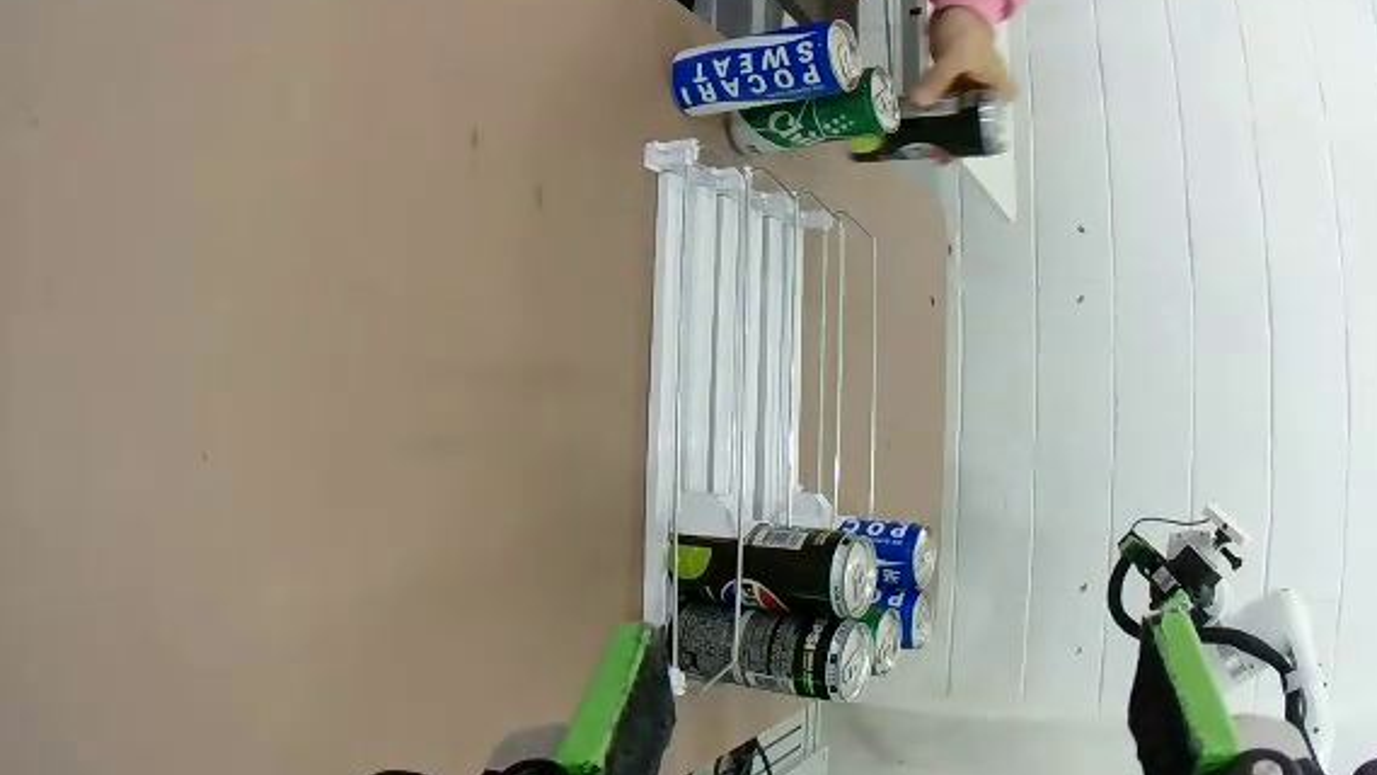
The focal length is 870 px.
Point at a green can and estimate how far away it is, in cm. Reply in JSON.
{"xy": [867, 110], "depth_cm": 62.8}
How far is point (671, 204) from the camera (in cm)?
61.3
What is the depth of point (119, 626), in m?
0.27
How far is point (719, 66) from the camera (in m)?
0.60
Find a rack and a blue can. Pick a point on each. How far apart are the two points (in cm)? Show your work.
Rack: pixel (744, 238), depth ~ 70.4 cm
Blue can: pixel (906, 546), depth ~ 68.4 cm
Offset in the image plane ~ 28.0 cm
Depth offset = 70.4 - 68.4 = 2.0 cm
Total distance = sqrt(offset in the image plane**2 + depth offset**2) = sqrt(28.0**2 + 2.0**2) = 28.1 cm
